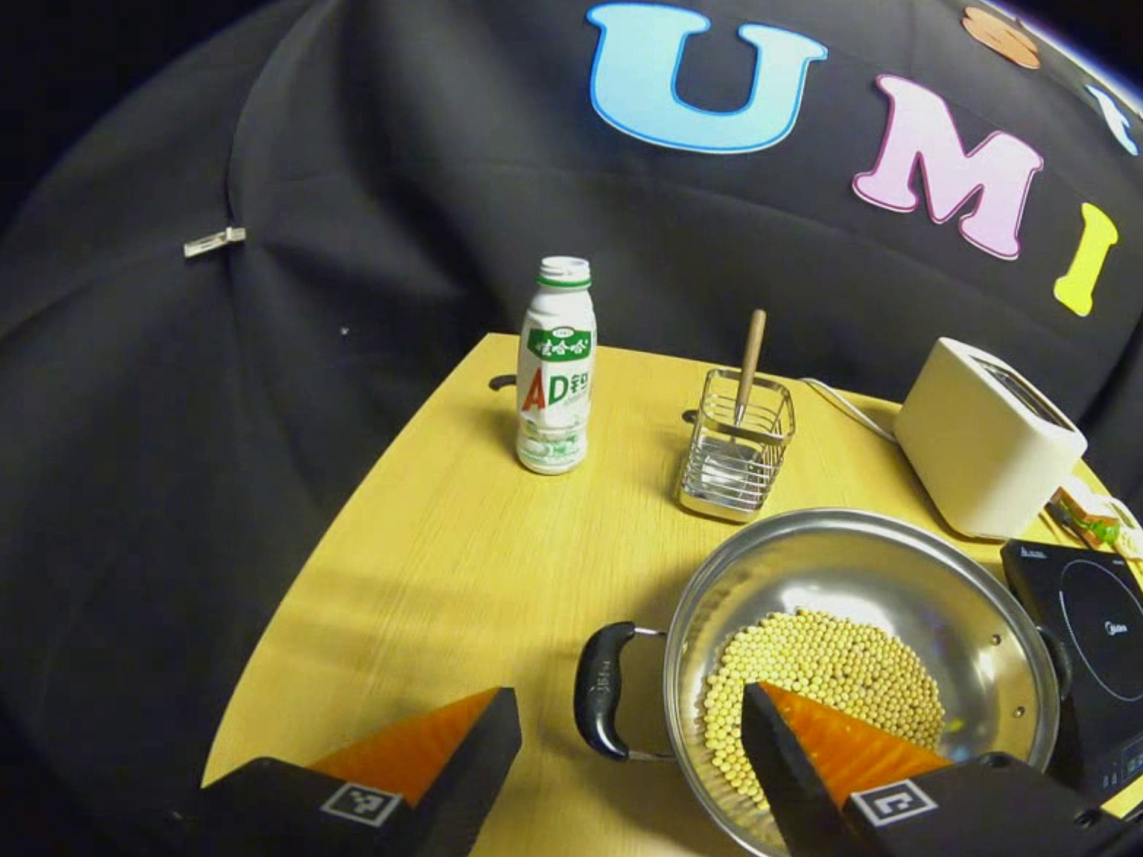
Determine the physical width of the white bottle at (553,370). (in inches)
Something like 2.2 inches.

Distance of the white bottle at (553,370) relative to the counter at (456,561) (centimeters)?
17.7 centimeters

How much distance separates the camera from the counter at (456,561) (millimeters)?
About 314 millimeters.

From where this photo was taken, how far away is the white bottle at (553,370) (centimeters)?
I'd say 34.3 centimeters.

